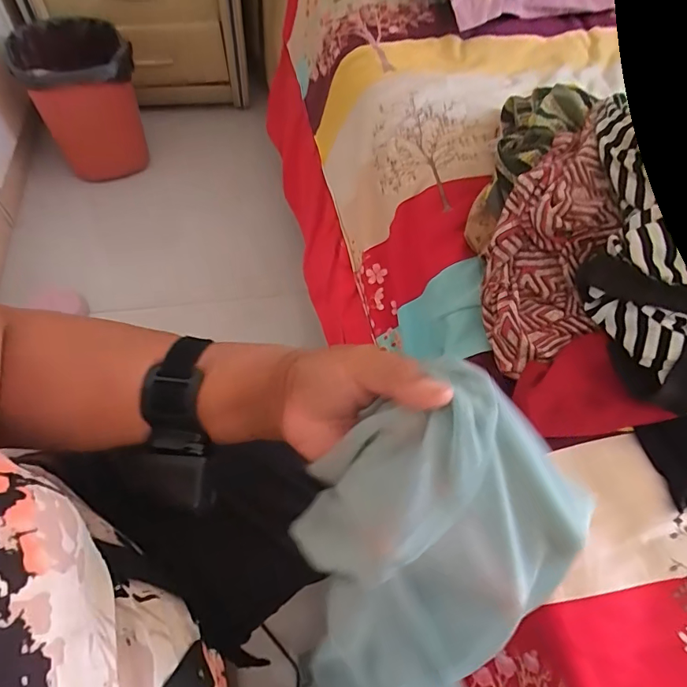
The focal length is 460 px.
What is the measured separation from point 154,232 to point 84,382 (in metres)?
1.255

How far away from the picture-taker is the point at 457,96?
635mm

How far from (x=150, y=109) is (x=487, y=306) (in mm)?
1900

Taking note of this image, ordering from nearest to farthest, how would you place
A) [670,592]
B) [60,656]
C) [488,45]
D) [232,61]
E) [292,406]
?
1. [60,656]
2. [292,406]
3. [670,592]
4. [488,45]
5. [232,61]

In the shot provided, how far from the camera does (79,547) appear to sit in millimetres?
237

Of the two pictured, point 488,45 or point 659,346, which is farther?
point 488,45

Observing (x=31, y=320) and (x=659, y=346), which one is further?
(x=659, y=346)

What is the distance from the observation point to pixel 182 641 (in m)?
0.302

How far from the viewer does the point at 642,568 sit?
360mm

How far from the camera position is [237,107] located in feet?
5.433

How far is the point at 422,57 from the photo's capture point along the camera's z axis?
2.370ft

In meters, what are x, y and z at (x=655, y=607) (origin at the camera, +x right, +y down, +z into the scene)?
(0.237, 0.200, 0.349)

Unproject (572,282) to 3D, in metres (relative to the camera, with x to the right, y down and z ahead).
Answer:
(0.205, -0.055, 0.412)

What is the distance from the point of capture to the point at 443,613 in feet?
0.718

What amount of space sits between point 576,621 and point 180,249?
139.0 cm

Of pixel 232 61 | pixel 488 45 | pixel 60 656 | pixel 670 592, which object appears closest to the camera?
pixel 60 656

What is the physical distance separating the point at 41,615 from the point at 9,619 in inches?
0.56

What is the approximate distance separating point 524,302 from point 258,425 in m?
0.293

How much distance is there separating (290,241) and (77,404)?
1212 millimetres

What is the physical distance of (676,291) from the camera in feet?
1.177

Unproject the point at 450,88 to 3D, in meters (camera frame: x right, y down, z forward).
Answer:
(0.149, -0.355, 0.640)

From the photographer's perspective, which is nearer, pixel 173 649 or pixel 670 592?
pixel 173 649

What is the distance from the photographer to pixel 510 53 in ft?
2.367
